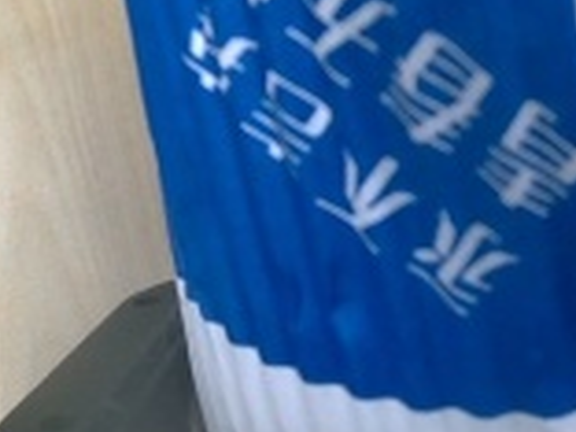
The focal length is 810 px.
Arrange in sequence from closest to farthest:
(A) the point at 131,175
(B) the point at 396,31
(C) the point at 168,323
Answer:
(B) the point at 396,31, (C) the point at 168,323, (A) the point at 131,175

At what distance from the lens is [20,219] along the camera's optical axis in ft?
0.752

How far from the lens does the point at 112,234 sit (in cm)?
22.5

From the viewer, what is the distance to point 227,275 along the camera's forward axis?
0.063m

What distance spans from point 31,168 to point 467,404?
0.196 m

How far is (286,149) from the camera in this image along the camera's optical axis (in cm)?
5.4

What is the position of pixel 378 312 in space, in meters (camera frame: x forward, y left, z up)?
(0.055, -0.006, -0.007)

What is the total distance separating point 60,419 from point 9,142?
170mm

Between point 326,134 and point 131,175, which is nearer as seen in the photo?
point 326,134

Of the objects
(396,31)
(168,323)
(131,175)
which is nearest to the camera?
(396,31)

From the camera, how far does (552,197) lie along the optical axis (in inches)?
1.89

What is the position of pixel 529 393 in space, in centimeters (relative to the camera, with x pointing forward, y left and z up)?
(5.3, -1.7, -1.2)

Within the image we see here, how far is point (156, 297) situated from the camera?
0.324ft

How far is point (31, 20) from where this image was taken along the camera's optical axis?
241 mm

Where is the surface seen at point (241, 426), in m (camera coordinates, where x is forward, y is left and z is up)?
(0.070, 0.004, -0.018)

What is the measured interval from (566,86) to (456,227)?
1.1cm

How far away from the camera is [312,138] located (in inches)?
2.08

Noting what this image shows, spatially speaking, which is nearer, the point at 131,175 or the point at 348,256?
the point at 348,256

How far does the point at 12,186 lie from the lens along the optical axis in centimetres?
23.1

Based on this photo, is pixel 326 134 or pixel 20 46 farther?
pixel 20 46

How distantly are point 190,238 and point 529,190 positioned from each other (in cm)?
2.9

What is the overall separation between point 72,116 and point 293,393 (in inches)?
7.27
